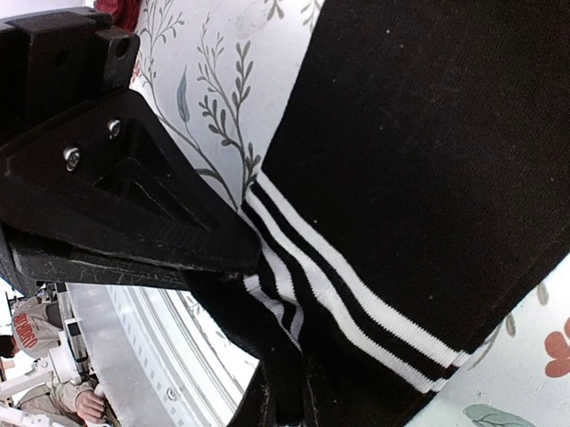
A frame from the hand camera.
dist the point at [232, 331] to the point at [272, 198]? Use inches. about 1.8 inches
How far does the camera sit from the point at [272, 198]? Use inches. about 3.8 inches
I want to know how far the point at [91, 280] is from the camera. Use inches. about 3.2 inches
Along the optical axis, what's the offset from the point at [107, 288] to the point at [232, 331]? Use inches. about -6.4 inches
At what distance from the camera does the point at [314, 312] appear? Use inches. about 3.4 inches
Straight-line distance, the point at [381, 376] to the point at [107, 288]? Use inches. about 10.7 inches
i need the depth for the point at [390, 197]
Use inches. about 2.8 inches
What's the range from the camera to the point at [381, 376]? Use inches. about 2.9 inches
